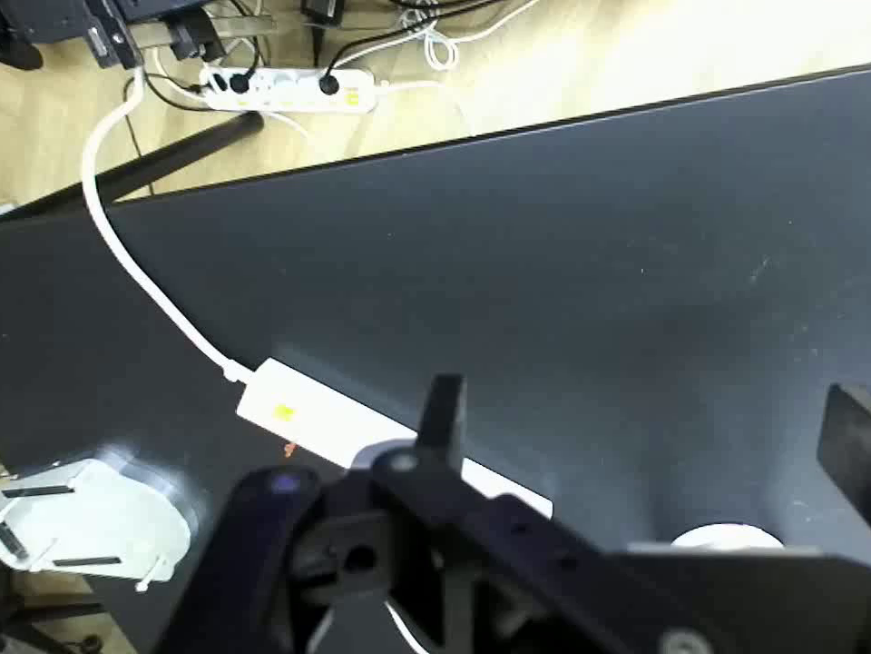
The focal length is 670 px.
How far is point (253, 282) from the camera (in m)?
0.61
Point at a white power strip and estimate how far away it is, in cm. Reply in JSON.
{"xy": [278, 89], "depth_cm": 124.4}
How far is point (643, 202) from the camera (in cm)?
53.2
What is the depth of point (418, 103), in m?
1.29
